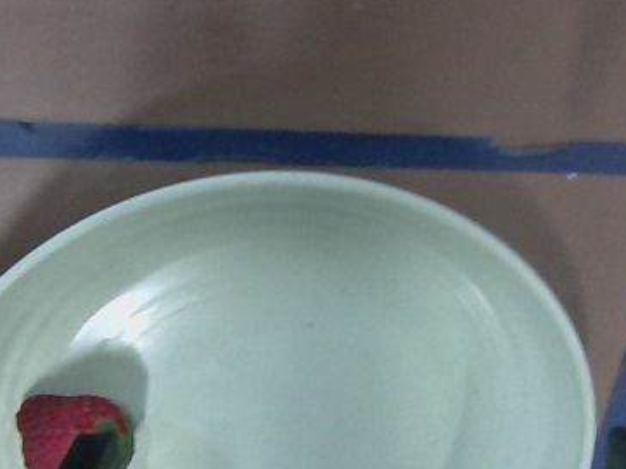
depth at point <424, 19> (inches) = 8.1
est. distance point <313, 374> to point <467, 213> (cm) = 6.6
